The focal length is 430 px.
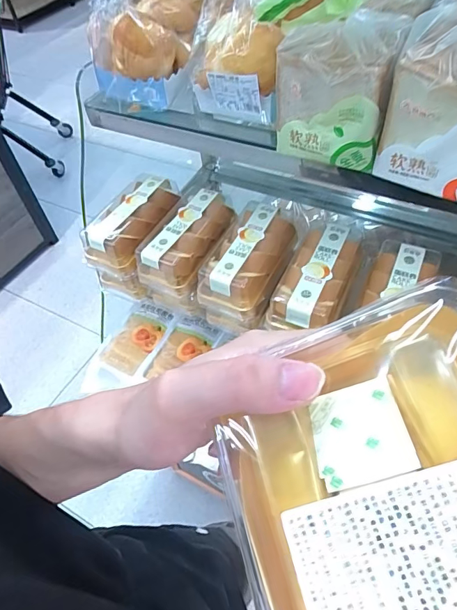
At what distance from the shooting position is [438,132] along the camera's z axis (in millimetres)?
432

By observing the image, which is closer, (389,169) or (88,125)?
(389,169)

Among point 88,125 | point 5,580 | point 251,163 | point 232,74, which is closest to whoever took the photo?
point 5,580

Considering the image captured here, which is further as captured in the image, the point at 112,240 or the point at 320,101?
the point at 112,240

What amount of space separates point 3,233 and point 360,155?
6.069 ft

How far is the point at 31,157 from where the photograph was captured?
2.448 metres

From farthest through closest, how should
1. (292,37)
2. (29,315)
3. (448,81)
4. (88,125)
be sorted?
(29,315), (88,125), (292,37), (448,81)

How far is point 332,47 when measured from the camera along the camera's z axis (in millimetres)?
467

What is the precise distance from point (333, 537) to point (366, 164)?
0.448 m

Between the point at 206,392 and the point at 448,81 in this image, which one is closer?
the point at 206,392

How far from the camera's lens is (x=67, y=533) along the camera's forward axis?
0.299 m

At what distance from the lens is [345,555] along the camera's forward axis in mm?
152

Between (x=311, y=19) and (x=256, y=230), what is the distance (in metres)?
0.319

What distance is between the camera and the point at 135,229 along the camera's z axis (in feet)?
2.479

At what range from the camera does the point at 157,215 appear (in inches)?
30.75

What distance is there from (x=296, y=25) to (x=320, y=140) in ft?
0.396

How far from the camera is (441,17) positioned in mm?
408

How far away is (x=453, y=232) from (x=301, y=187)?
34.4 centimetres

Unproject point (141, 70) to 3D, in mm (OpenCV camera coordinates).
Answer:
(-120, -325, 601)

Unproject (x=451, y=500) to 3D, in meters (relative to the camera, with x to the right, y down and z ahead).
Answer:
(0.074, 0.065, 0.145)

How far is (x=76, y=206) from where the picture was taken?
2526mm

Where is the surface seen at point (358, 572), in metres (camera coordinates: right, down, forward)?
(0.045, 0.092, 0.149)

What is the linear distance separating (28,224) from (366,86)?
6.299 feet
